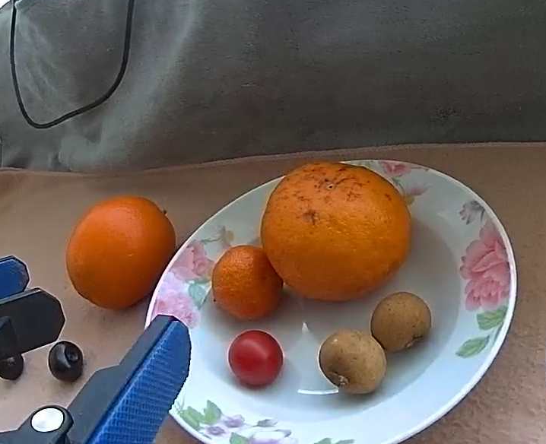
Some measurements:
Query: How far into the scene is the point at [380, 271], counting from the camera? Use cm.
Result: 20.3 cm.
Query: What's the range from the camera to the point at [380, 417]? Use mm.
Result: It's 163 mm away.
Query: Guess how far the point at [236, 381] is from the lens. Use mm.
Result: Depth: 213 mm.
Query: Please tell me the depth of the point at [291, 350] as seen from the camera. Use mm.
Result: Estimated at 222 mm.
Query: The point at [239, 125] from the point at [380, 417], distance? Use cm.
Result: They're about 21.7 cm apart.
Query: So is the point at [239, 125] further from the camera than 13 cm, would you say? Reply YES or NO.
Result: YES
